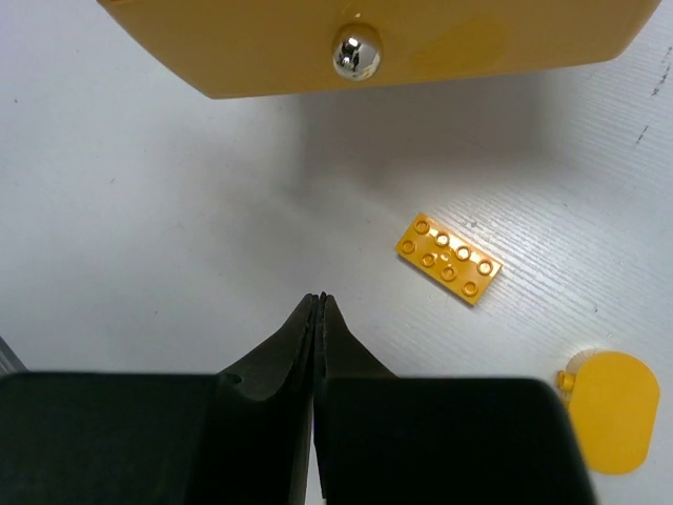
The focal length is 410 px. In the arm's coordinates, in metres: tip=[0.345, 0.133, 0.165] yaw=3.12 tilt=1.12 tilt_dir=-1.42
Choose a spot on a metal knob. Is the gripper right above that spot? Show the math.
Metal knob: at (355, 57)
Spot straight below the gripper: (398, 323)
Offset right in the picture: about 0.012 m (measured in the arm's xy plane; from this camera angle, the point appears left of the landing spot)
Offset up in the picture: about 0.103 m
Picture right, in the arm's axes = (cos(yaw), sin(yaw)) = (cos(3.12), sin(3.12)) = (-1.000, 0.022)
Picture up, in the arm's axes = (-sin(yaw), cos(yaw)) = (-0.022, -1.000)
Move = offset right * picture right + offset up * picture up = 0.012 * (-1.000, 0.022) + 0.103 * (-0.022, -1.000) = (-0.014, -0.103) m
Target = tip + move = (0.345, 0.133) + (-0.014, -0.103) = (0.331, 0.030) m
Distance to move = sqrt((-0.014)^2 + (-0.103)^2) = 0.104 m
Lined up (within 0.02 m)? 0.104 >= 0.02, so no
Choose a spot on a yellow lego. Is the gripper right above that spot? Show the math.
Yellow lego: at (459, 265)
Spot straight below the gripper: (398, 323)
Offset right in the picture: about 0.043 m
Offset up in the picture: about 0.035 m
Picture right, in the arm's axes = (cos(yaw), sin(yaw)) = (cos(3.12), sin(3.12)) = (-1.000, 0.022)
Picture up, in the arm's axes = (-sin(yaw), cos(yaw)) = (-0.022, -1.000)
Move = offset right * picture right + offset up * picture up = 0.043 * (-1.000, 0.022) + 0.035 * (-0.022, -1.000) = (-0.044, -0.034) m
Target = tip + move = (0.345, 0.133) + (-0.044, -0.034) = (0.301, 0.099) m
Distance to move = sqrt((-0.044)^2 + (-0.034)^2) = 0.056 m
Lined up (within 0.02 m)? 0.056 >= 0.02, so no
